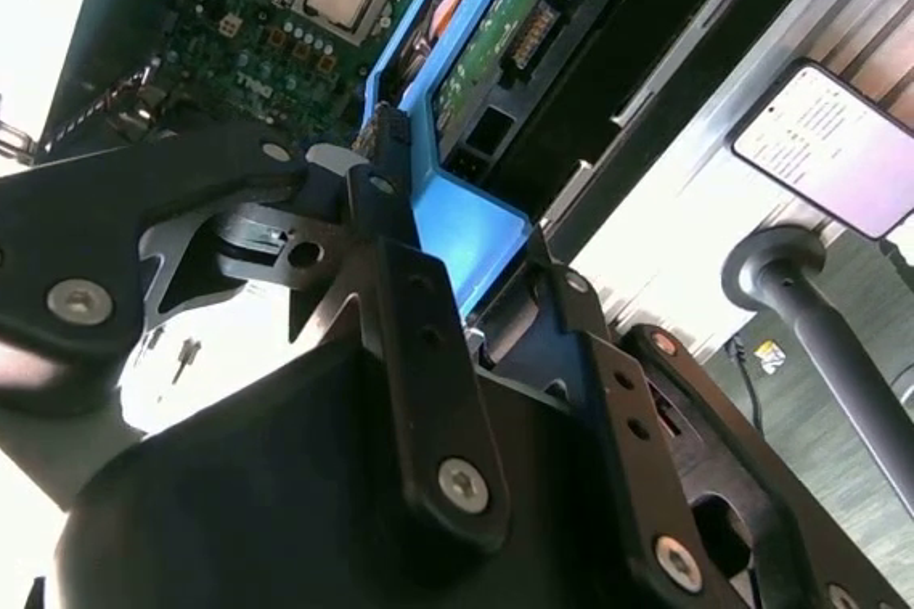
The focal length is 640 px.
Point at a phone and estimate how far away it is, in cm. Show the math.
Location: (815, 135)
Edges: (804, 198), (870, 101)
Span in pixels = √((870 − 804)² + (198 − 101)²) = 117 px
Actual span ≈ 7.9 cm
Depth = focal length × actual span ÷ span in pixels = 640 × 7.9 ÷ 117 = 43.2 cm
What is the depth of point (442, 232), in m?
0.13
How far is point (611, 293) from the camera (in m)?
0.53
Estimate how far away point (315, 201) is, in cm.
11.0
